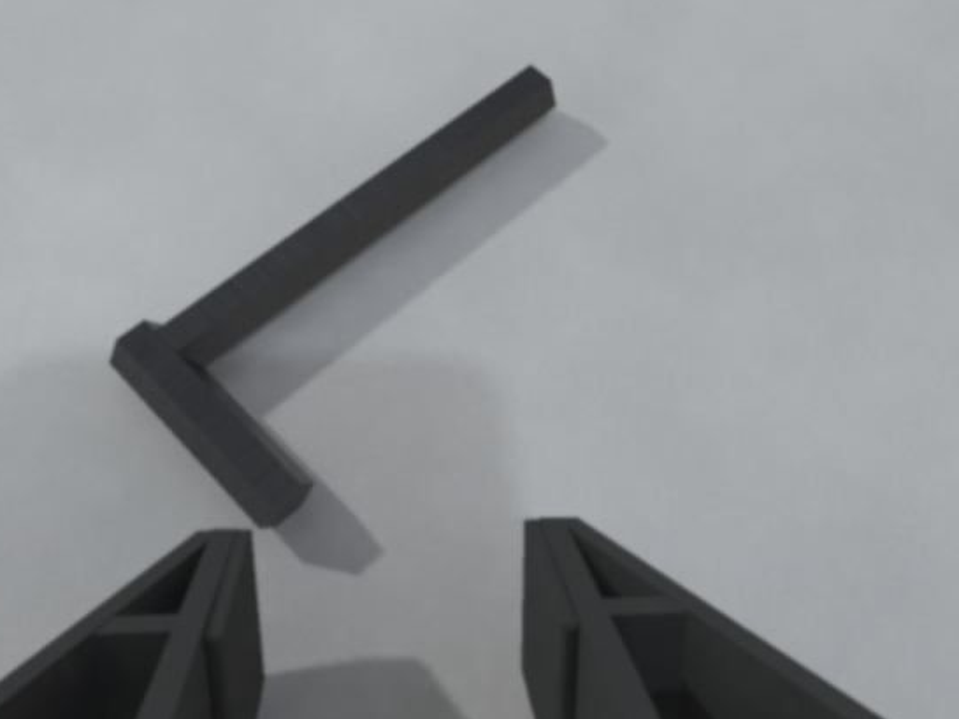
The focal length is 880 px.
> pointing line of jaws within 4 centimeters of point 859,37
No.
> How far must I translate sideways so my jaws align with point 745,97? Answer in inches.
2.2 inches to the right.
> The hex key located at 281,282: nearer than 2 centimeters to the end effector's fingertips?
No.
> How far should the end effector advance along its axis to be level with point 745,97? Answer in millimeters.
62 millimeters.
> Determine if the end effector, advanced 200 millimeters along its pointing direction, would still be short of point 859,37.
No.
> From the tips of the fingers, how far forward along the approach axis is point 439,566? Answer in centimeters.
0.9 centimeters.
